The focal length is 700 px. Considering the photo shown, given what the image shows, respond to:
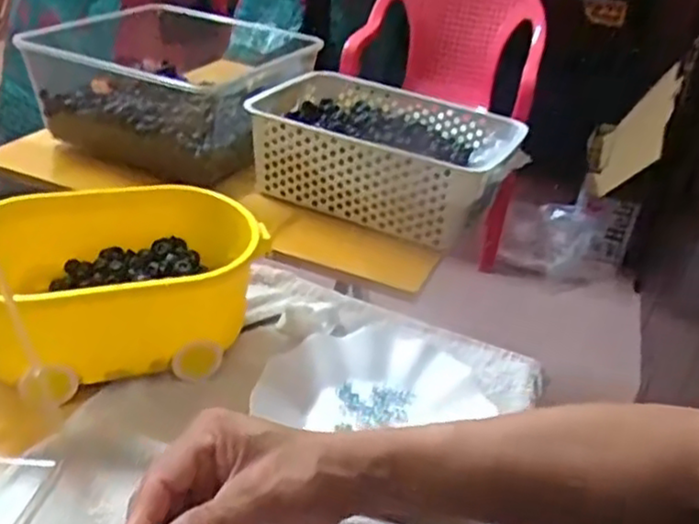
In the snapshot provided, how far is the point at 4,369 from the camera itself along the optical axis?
524mm

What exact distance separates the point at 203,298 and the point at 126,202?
0.484 ft

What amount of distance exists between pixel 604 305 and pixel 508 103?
819 millimetres

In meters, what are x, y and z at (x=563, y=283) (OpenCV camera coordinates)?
(0.538, 0.054, 1.755)

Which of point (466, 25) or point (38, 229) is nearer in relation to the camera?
point (38, 229)

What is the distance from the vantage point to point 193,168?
2.956 ft

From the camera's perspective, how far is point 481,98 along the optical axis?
2234 millimetres

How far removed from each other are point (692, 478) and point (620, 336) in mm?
1457

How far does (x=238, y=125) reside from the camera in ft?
3.025

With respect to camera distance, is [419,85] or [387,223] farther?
[419,85]

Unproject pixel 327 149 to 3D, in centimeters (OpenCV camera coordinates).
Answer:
(-2.6, -12.9, 80.2)

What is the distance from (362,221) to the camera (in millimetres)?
845

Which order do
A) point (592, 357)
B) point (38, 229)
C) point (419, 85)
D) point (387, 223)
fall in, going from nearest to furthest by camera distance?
1. point (38, 229)
2. point (387, 223)
3. point (592, 357)
4. point (419, 85)

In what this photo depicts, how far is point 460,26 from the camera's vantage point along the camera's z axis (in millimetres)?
1948

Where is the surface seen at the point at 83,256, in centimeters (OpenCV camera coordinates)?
(-24.4, -0.5, 63.9)

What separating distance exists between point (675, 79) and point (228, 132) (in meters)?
1.331

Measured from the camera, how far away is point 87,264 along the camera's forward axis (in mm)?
620

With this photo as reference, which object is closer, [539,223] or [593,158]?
[539,223]

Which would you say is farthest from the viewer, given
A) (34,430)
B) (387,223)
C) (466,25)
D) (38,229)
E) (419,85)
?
(419,85)

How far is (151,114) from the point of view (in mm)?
874

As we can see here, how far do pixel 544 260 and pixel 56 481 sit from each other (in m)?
1.485

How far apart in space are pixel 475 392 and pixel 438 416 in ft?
0.122

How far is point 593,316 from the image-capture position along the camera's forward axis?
5.742 ft
